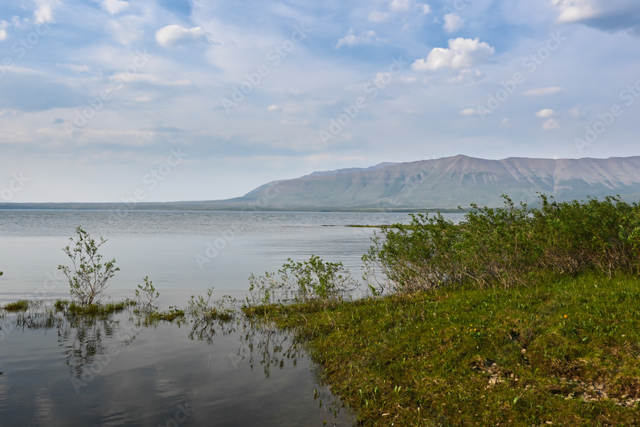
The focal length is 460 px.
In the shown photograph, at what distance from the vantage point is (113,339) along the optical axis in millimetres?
16982

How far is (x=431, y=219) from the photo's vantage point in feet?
76.6

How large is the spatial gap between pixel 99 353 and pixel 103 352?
13cm

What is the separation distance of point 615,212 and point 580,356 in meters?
10.2

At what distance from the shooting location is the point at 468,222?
23221 millimetres

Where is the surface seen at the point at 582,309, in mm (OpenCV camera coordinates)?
(7439, 2720, 13061)

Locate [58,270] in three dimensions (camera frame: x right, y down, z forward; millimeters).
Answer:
(-18738, 4127, 32348)

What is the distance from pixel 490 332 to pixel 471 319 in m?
1.22

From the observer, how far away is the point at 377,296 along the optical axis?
2185cm

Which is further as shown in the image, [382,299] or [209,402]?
[382,299]

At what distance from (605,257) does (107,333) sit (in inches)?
785

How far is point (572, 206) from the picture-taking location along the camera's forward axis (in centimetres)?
2018

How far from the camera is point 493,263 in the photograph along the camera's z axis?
19024 mm

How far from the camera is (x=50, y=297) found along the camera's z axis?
23.6 m

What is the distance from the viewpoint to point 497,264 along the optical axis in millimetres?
19215

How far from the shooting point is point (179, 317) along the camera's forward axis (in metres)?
20.3

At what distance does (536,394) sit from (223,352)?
9975mm

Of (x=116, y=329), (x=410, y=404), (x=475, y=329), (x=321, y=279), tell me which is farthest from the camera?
(x=321, y=279)

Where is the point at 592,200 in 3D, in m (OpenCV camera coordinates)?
(11.85, -0.57, 20.14)

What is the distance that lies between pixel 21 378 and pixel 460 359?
1218 centimetres

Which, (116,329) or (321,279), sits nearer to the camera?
(116,329)

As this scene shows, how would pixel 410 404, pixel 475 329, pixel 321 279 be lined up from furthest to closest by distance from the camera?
pixel 321 279 > pixel 475 329 > pixel 410 404

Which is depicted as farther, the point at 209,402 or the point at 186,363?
the point at 186,363
